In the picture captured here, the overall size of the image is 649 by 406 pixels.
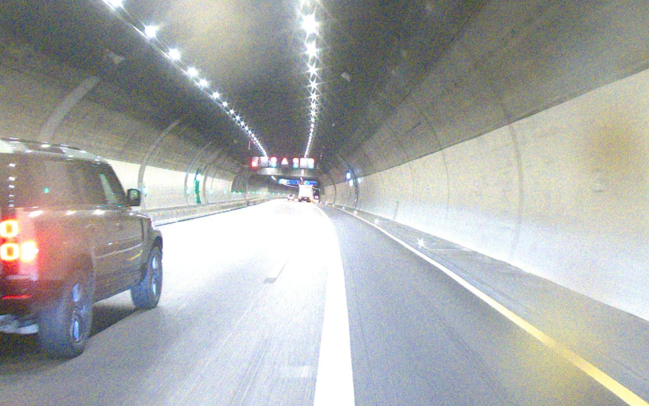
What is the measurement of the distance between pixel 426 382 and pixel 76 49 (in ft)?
84.6

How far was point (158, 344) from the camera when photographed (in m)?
7.74

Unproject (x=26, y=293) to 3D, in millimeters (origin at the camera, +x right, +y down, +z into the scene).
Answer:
(-2254, 652, 5874)

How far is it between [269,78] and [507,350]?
4030cm

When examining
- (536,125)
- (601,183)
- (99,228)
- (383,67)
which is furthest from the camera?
(383,67)

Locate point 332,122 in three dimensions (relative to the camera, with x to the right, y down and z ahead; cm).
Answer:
(58, -541, 5383)

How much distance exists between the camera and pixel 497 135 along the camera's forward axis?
18.2 m

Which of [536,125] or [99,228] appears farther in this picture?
[536,125]

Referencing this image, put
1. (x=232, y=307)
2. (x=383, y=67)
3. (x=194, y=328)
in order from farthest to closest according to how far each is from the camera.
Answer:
(x=383, y=67) > (x=232, y=307) > (x=194, y=328)

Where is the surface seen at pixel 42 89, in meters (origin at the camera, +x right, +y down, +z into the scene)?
(-10.86, -4.19, 29.81)

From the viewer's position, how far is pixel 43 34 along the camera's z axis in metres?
25.7

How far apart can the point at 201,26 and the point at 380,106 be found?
8724 millimetres

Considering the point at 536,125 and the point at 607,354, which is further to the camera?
the point at 536,125

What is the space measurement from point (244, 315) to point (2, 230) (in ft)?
13.8

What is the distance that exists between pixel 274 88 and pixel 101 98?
1631 centimetres

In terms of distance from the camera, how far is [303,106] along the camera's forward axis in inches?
2278

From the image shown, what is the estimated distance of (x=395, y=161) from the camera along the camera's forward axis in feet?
139

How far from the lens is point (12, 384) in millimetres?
5787

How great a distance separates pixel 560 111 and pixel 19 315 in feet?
32.7

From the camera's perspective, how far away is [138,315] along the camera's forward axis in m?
9.04

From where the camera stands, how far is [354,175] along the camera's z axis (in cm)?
7812

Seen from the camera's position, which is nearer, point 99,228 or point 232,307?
point 99,228

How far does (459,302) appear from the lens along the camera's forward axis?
1058 cm
